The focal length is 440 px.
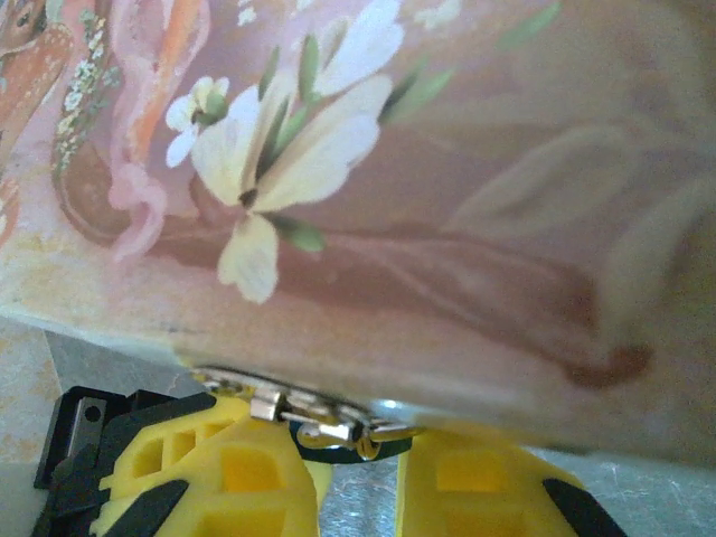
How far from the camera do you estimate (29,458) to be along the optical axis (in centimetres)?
55.3

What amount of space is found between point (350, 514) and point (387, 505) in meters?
0.04

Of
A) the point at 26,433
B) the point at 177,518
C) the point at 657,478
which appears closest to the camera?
the point at 177,518

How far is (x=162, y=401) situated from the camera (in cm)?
18.3

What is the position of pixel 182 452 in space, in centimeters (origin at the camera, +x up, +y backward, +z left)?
(-5.6, -13.0, 5.4)

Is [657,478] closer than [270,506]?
No

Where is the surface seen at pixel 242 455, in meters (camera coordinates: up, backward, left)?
(-0.030, -0.068, 0.019)

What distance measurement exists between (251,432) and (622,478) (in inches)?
7.11

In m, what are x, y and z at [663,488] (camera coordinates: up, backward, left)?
(-0.091, -0.176, -0.122)

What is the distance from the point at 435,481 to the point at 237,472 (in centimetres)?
3.1

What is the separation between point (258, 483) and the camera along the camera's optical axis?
6.7 cm

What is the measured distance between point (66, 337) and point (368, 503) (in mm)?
371

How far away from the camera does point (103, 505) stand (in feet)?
0.41

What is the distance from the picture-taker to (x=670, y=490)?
17.4 cm

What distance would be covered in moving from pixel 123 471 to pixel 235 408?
0.118ft

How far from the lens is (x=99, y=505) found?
125 mm

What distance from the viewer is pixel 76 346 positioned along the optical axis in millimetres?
445

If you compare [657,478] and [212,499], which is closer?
[212,499]

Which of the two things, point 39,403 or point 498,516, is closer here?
point 498,516

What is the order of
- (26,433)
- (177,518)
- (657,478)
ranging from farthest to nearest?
1. (26,433)
2. (657,478)
3. (177,518)

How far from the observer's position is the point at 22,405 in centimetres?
54.7

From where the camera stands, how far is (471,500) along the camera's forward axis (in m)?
0.06

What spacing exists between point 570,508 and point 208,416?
0.341 feet
